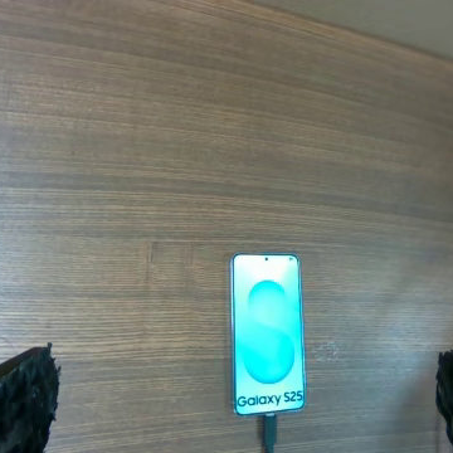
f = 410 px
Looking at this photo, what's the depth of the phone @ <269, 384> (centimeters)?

37.3 cm

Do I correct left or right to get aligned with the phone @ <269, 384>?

Right

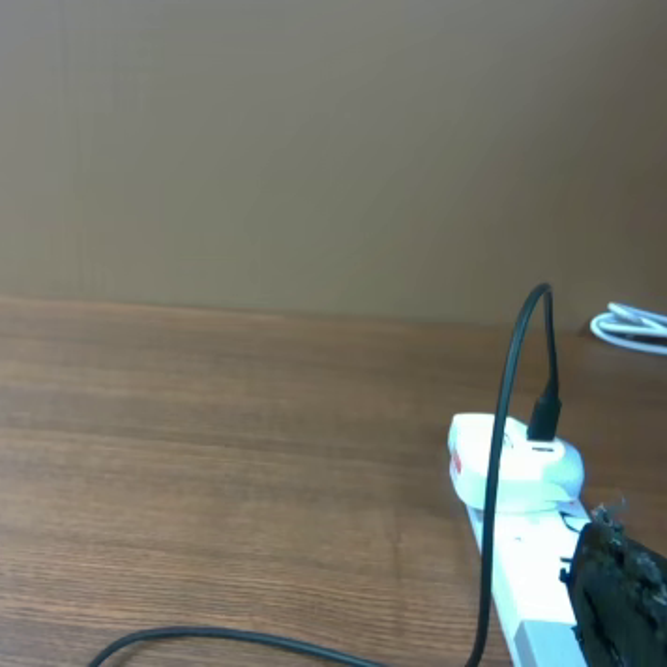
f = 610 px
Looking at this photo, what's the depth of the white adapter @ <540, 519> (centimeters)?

33.4 cm

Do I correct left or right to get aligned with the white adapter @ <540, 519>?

Right

